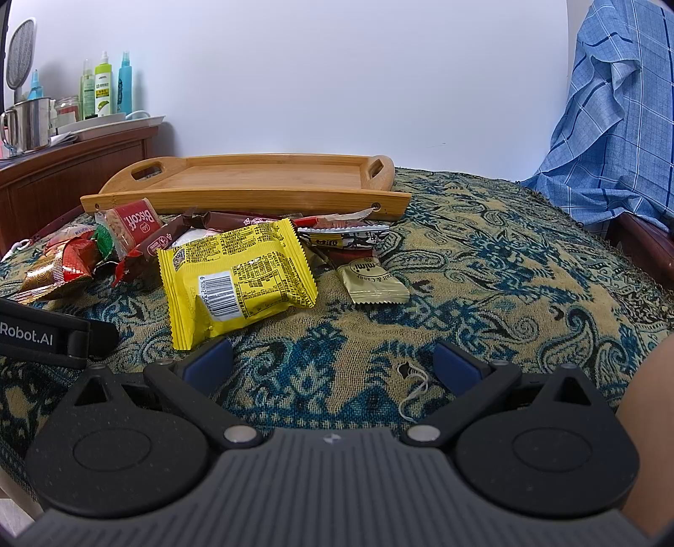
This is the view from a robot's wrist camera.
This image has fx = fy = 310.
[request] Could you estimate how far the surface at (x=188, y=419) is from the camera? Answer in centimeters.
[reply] 6.1cm
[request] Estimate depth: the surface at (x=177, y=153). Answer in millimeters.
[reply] 715mm
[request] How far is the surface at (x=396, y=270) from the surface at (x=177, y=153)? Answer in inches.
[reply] 29.3in
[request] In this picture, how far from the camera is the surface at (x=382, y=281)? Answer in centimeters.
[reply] 18.7cm
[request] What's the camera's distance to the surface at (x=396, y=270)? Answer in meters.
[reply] 0.213m
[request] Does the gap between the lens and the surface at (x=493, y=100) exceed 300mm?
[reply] Yep
